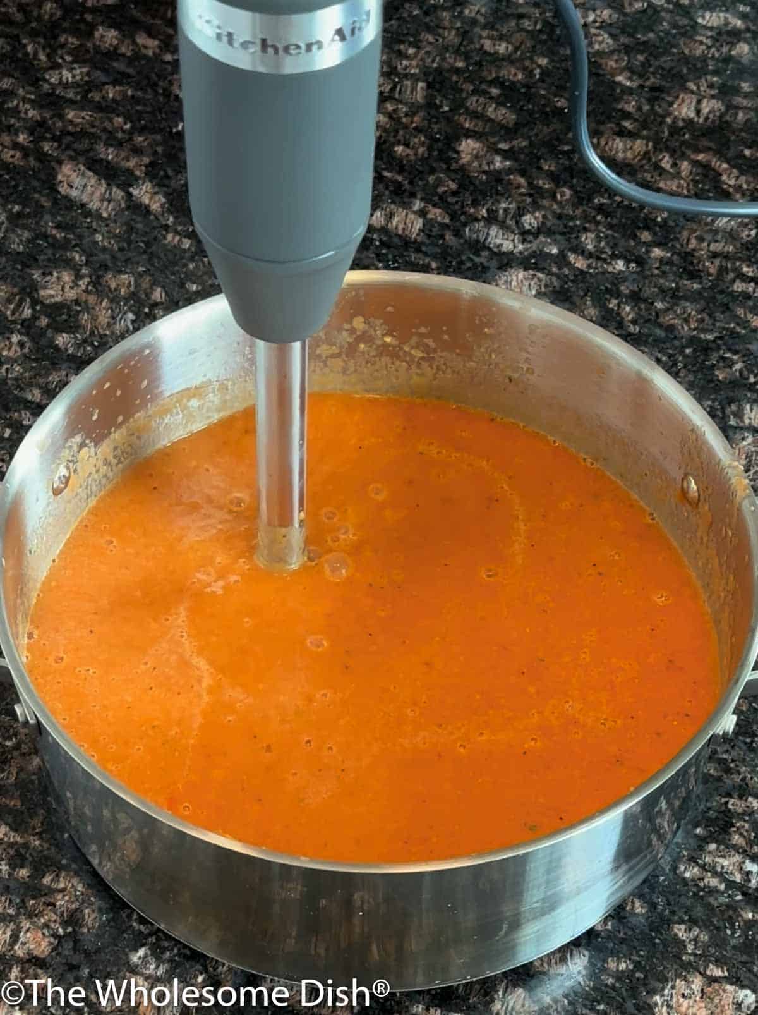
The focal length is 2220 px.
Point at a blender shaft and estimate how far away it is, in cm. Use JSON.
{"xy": [281, 453], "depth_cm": 92.6}
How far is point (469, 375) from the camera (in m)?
1.088
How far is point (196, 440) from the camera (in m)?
1.081
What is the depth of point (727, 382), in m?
1.074
